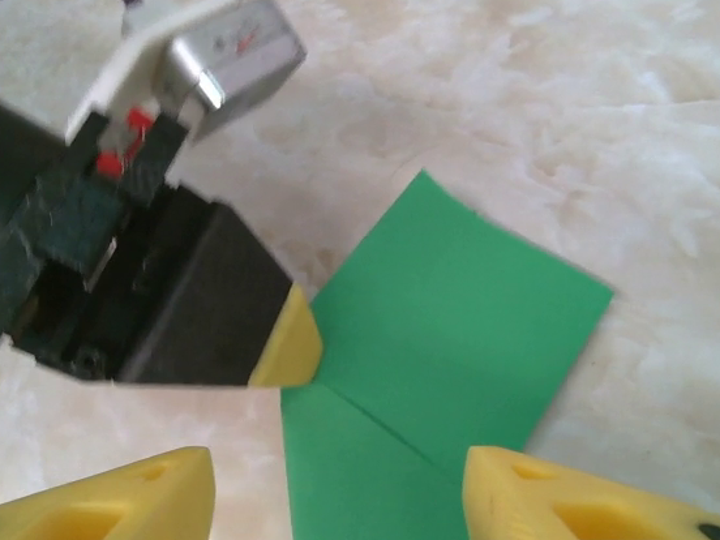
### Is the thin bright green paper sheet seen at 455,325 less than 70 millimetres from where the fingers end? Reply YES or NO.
NO

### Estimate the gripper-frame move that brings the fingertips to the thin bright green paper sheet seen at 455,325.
48 millimetres to the right, then 37 millimetres down, then 113 millimetres forward

